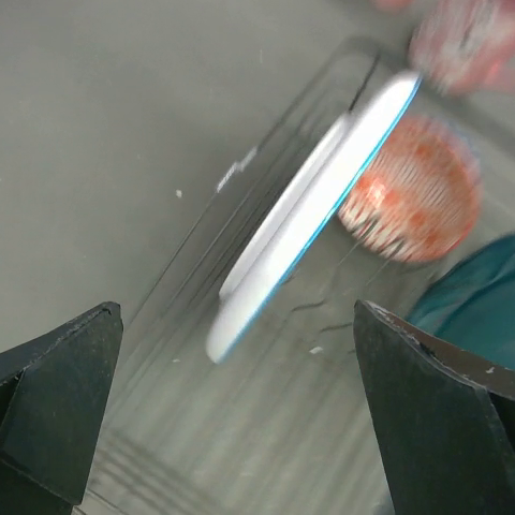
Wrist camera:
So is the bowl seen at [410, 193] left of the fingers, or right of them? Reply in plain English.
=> To bring the tool in line with the bowl seen at [410, 193], nudge it right.
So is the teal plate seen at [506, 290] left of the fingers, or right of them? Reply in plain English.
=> To bring the tool in line with the teal plate seen at [506, 290], nudge it right.
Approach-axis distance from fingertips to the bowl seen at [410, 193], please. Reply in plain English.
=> Along where the gripper points, the separation between its tips and the bowl seen at [410, 193] is 7.6 inches.
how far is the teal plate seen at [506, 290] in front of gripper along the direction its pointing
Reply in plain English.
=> The approach-axis offset between the TCP and the teal plate seen at [506, 290] is 4.0 inches.
